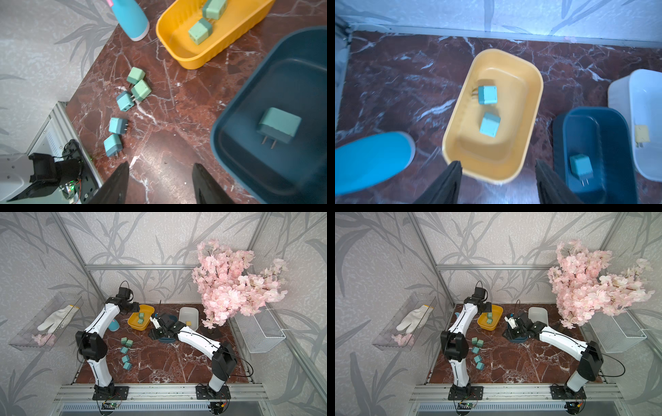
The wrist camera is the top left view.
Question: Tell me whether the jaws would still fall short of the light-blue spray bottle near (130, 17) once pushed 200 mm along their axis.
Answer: Yep

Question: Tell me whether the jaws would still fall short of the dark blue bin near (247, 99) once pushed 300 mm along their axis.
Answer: Nope

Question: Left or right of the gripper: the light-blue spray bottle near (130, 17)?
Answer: From what I can see, left.

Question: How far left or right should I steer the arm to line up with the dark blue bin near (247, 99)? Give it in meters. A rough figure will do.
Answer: Something like 0.18 m right.

